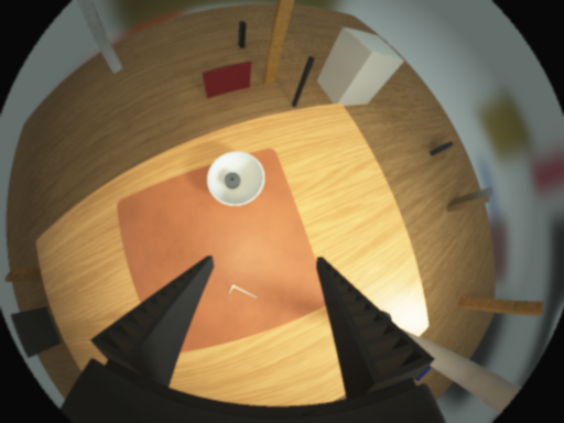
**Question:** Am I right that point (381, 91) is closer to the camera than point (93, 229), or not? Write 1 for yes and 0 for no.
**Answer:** 0

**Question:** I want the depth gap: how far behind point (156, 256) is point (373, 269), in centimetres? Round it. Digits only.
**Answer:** 9

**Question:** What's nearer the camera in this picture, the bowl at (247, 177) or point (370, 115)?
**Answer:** bowl at (247, 177)

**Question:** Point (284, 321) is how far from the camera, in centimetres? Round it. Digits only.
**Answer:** 37

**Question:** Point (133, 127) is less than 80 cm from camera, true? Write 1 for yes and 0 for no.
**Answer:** 0

